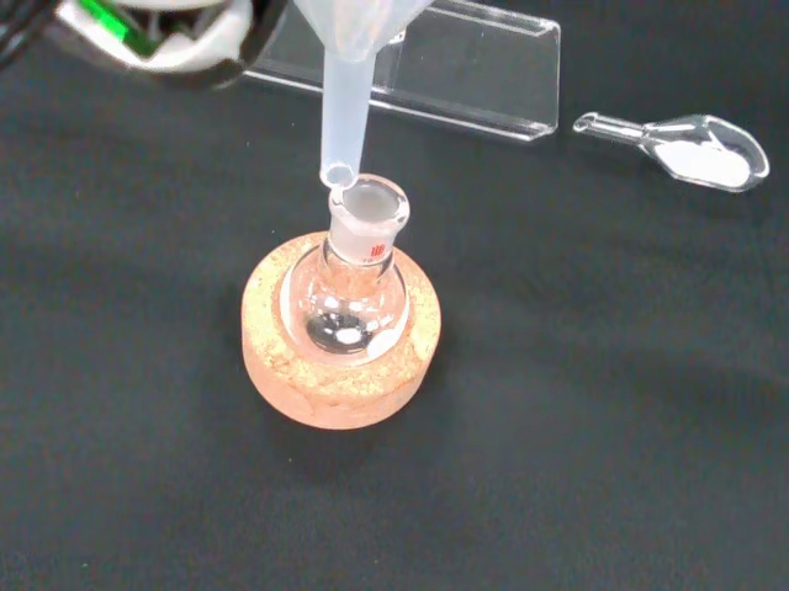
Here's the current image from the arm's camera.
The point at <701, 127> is 2.2 centimeters above the tabletop.
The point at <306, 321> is 3.5 centimeters above the tabletop.
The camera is 27.8 centimeters above the tabletop.
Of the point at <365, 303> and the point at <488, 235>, the point at <488, 235> is lower.
